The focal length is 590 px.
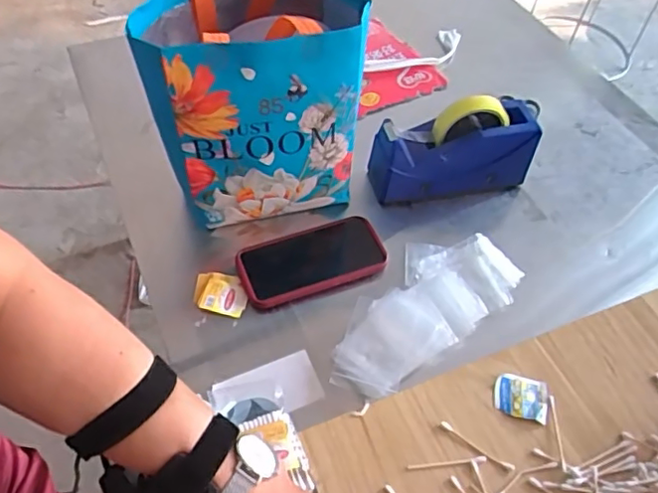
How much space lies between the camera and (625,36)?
1.930 meters

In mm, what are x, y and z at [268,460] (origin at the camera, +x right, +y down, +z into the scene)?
(-39, 137, 376)

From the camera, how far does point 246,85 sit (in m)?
0.584

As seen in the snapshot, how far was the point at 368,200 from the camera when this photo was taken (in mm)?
784

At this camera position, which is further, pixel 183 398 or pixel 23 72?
pixel 23 72

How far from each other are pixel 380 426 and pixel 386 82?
589 mm

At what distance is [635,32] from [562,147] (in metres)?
1.385

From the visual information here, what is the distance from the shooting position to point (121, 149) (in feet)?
2.749

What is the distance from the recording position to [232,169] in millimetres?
660

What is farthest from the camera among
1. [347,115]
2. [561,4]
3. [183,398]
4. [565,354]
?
[561,4]

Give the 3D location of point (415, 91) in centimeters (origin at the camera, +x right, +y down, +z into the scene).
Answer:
(13.8, -24.5, 93.0)

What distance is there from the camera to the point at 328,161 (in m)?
0.690

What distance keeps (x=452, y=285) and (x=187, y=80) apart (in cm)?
36.6

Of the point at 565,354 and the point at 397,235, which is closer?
the point at 565,354

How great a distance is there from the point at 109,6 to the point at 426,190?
1542mm

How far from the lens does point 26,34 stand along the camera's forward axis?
67.72 inches

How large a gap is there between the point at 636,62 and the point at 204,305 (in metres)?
1.845

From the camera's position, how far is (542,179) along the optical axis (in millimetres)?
820

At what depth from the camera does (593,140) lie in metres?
0.887

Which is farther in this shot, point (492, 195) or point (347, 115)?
point (492, 195)

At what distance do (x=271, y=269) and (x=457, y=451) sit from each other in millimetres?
414

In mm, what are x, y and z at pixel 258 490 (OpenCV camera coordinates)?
(-43, 150, 359)

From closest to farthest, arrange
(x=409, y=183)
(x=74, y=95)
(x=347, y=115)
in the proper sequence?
1. (x=347, y=115)
2. (x=409, y=183)
3. (x=74, y=95)
